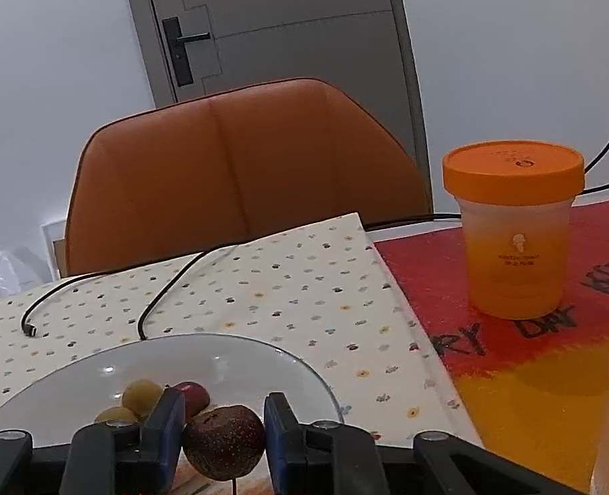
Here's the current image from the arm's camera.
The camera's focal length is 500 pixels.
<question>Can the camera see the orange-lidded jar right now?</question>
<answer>Yes</answer>
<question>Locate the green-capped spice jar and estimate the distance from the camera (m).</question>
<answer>Not visible</answer>
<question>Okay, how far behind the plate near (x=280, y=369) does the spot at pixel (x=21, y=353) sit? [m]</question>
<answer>0.124</answer>
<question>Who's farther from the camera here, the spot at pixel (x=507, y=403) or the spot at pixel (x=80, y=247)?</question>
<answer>spot at pixel (x=80, y=247)</answer>
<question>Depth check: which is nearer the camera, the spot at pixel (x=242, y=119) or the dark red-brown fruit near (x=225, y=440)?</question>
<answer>dark red-brown fruit near (x=225, y=440)</answer>
